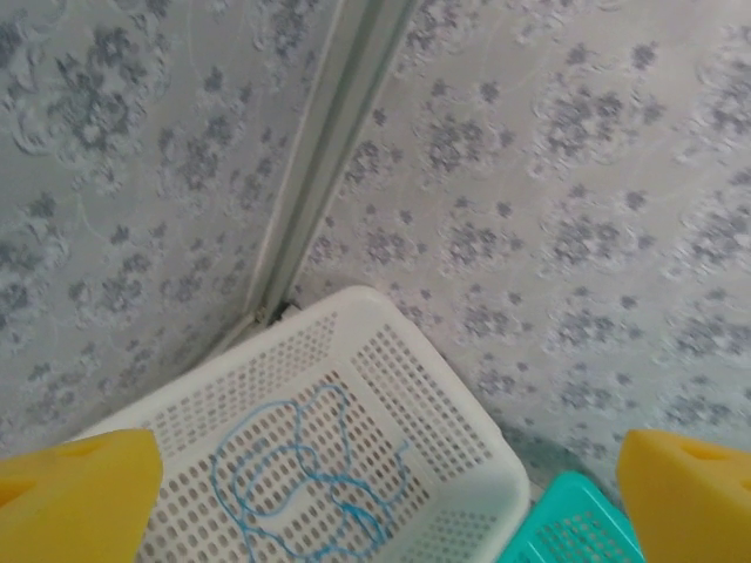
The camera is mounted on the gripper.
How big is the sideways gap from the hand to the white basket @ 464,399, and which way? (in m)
Probably 0.075 m right.
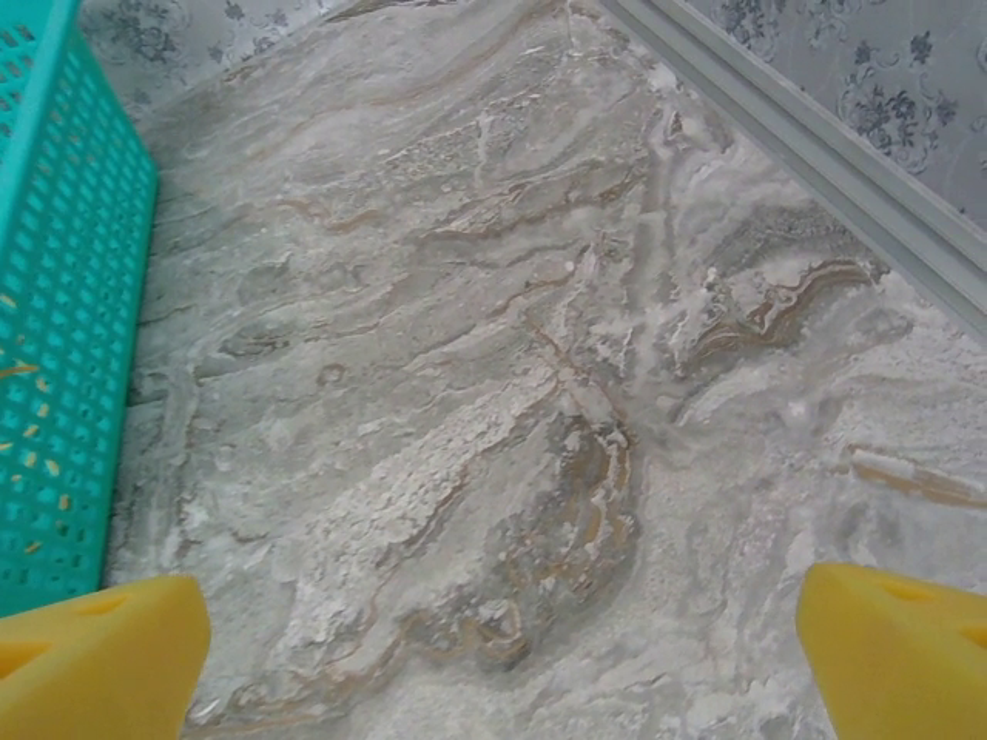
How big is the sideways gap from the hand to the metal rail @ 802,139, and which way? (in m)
Probably 0.155 m right.
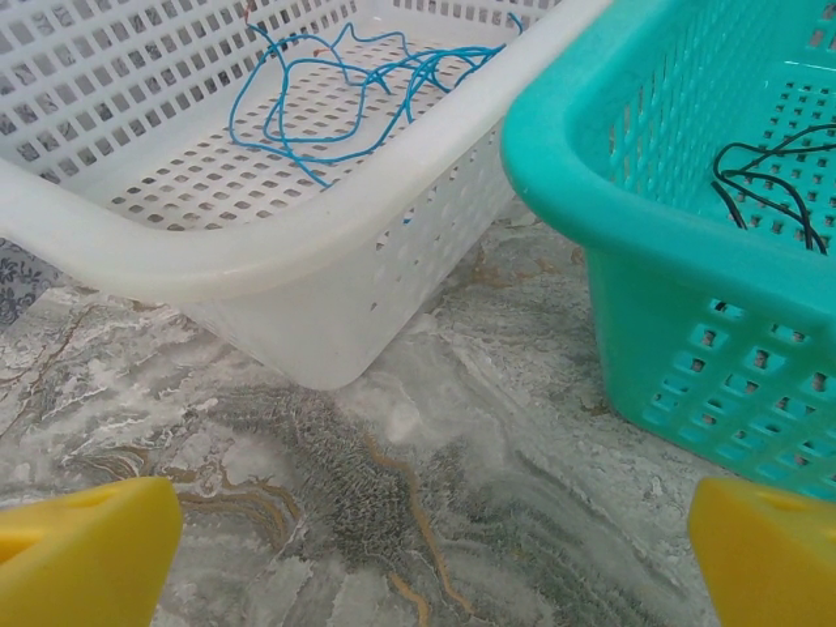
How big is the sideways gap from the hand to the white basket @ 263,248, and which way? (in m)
Probably 0.027 m left.
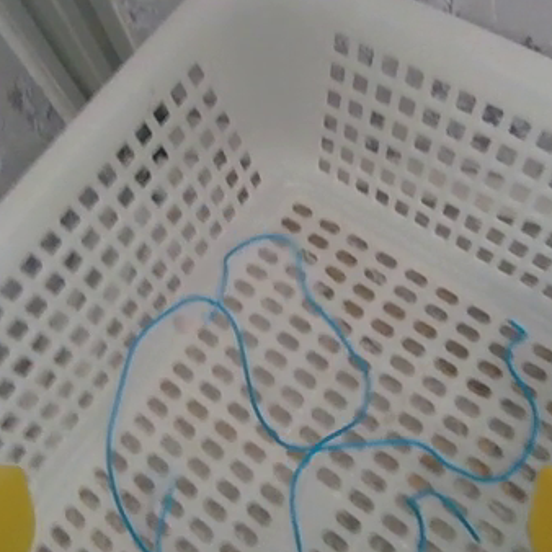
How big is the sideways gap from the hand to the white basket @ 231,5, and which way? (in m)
Probably 0.018 m left.
